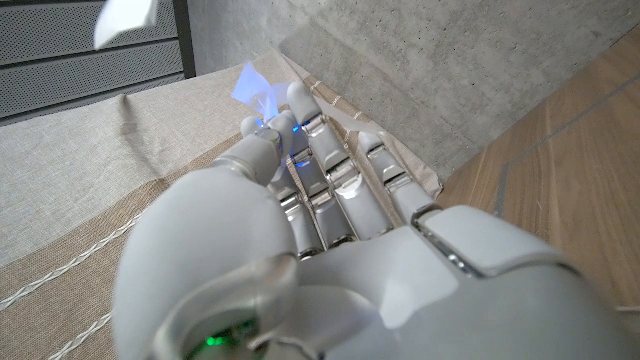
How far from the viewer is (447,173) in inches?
31.66

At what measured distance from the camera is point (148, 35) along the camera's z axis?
1174 mm

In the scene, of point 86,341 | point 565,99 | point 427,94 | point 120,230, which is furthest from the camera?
point 427,94

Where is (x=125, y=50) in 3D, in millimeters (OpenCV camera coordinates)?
(-963, -626, 1131)

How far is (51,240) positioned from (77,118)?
0.898 ft

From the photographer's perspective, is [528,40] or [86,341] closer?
[86,341]

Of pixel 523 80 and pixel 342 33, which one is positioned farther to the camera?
pixel 342 33

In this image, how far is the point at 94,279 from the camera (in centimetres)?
36.6

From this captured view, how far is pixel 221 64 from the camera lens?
4.199 feet

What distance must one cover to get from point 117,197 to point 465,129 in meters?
0.925

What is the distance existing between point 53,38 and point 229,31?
0.700 metres

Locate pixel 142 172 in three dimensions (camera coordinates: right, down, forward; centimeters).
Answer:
(-37.0, -2.4, 47.7)

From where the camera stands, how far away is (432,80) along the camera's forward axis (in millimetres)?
694

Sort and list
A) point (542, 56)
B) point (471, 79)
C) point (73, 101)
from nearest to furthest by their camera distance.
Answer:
point (542, 56) → point (471, 79) → point (73, 101)

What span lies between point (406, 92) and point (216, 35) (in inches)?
41.34

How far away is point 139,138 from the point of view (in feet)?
1.723

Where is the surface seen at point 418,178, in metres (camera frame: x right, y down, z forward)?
(0.362, -0.021, 0.783)

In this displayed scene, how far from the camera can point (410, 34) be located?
0.671 metres

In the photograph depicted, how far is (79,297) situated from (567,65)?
3.486 feet

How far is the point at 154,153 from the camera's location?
1.713 ft

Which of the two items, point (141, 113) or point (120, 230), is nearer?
point (120, 230)

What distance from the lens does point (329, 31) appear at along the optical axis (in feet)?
2.673

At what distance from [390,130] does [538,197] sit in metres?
0.557
